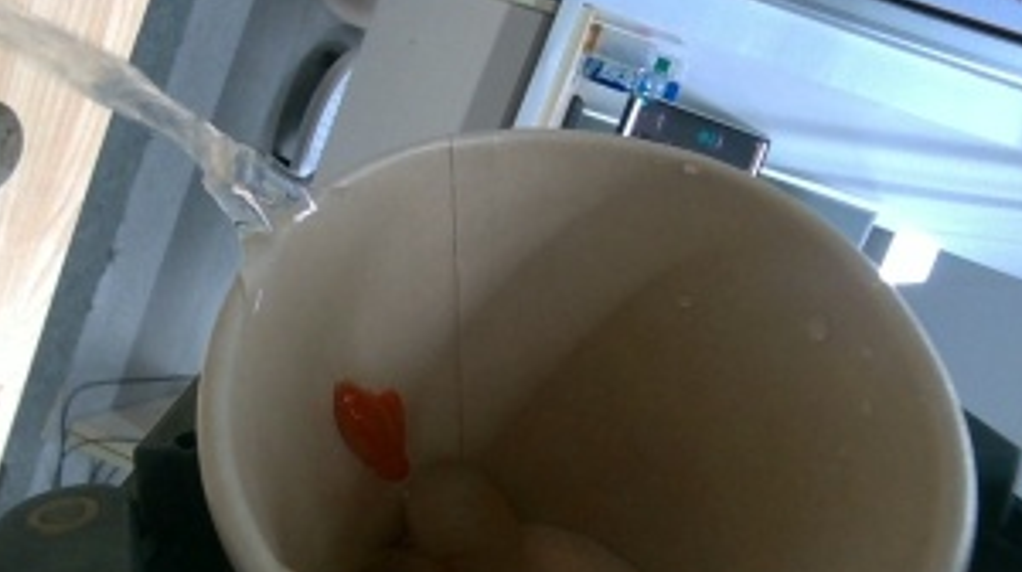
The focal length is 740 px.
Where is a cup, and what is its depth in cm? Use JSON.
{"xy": [744, 383], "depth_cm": 10.0}
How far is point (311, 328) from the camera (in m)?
0.090
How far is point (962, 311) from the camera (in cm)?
208.3
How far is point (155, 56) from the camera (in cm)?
139.6
